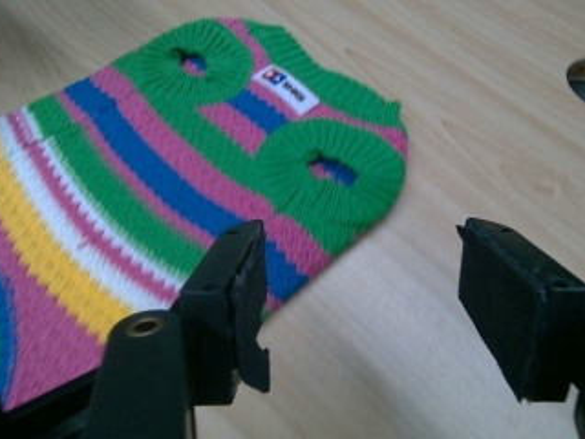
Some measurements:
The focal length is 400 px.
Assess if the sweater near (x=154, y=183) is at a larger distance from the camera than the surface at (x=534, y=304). Yes.
